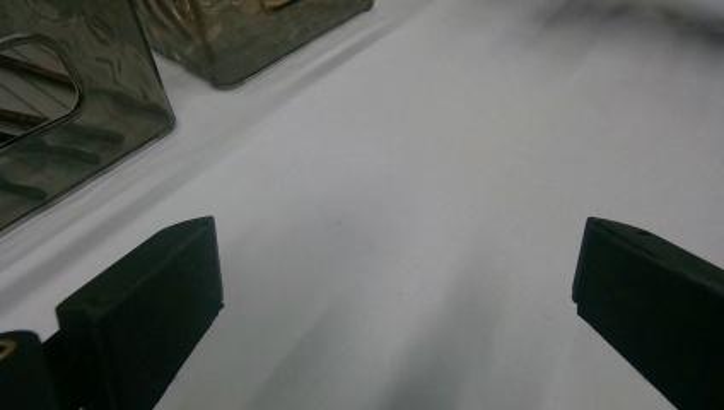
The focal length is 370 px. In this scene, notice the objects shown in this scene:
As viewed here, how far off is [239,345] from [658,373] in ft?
0.374

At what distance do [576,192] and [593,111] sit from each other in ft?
0.241

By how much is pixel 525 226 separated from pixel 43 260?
196 millimetres

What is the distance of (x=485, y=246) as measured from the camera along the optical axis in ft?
0.521

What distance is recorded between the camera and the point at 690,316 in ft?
0.192

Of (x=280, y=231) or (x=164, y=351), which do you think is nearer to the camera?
(x=164, y=351)

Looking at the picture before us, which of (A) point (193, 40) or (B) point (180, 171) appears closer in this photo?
(B) point (180, 171)

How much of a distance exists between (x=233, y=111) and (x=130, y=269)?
14.7 centimetres

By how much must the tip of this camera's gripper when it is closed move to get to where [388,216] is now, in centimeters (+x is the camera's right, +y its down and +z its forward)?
(0.2, -0.3, 5.1)

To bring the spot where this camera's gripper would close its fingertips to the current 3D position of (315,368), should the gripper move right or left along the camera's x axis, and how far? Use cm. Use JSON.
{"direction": "left", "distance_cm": 2.5}

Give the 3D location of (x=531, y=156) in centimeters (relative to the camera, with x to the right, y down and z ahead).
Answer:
(9.0, -2.6, 19.5)

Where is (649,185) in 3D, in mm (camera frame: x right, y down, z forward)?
(148, -10, 190)

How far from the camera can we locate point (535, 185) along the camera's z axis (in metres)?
0.183

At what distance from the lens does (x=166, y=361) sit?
0.069m

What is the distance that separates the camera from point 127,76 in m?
0.153

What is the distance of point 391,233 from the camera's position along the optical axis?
159 mm

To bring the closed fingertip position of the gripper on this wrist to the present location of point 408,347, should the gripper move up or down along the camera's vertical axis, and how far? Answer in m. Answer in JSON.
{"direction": "down", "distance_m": 0.043}

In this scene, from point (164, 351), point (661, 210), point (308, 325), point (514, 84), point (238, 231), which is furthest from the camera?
point (514, 84)

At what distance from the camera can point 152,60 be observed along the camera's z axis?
6.31 inches

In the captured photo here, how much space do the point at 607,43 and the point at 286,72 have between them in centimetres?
24.1

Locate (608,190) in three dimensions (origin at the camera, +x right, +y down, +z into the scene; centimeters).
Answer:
(12.4, -0.7, 18.5)

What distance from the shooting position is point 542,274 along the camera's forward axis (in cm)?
15.3

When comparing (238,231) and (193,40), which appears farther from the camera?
(193,40)

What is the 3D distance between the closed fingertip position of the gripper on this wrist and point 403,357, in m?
0.048

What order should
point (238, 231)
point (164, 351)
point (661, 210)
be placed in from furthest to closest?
point (661, 210)
point (238, 231)
point (164, 351)

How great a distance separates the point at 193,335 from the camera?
3.06 inches

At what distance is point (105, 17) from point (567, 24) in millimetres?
311
